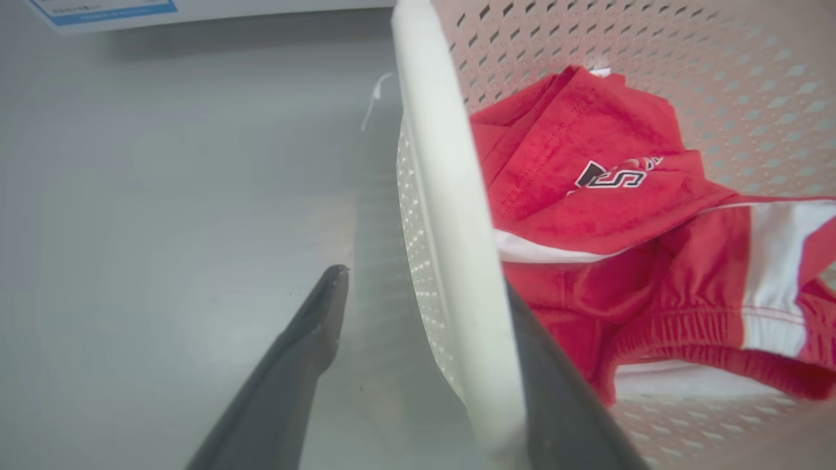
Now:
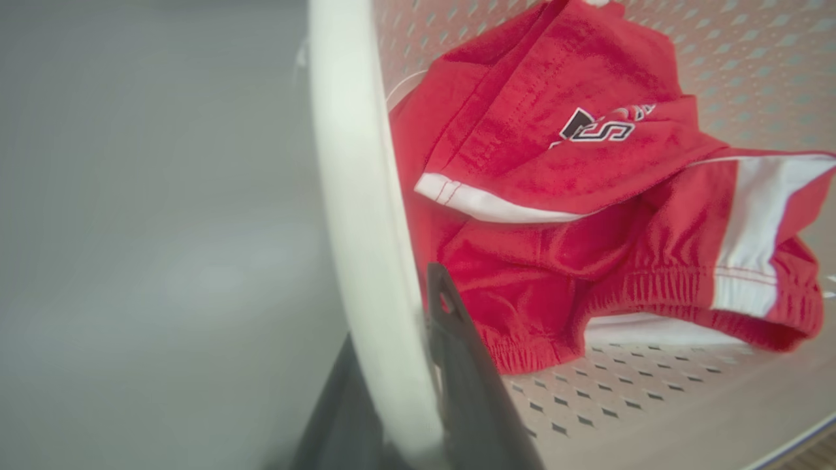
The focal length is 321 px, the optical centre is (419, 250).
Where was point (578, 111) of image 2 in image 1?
[591, 163]
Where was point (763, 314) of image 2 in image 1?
[795, 354]
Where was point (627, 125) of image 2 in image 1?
[639, 173]
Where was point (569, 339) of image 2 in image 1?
[599, 385]
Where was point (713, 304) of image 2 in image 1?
[744, 343]
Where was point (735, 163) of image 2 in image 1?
[748, 208]
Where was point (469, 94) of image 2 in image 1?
[490, 150]
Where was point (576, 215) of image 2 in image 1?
[598, 256]
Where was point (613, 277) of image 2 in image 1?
[639, 318]
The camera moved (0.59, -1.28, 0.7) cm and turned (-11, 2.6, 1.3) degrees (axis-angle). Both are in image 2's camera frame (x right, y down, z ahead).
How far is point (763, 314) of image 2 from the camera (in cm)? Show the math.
Match in image 1: (795, 354)
Lens distortion: too large to triangulate
Depth ≈ 12.6 cm
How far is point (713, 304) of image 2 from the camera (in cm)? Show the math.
Match in image 1: (744, 343)
Lens distortion: too large to triangulate
Depth ≈ 13.2 cm
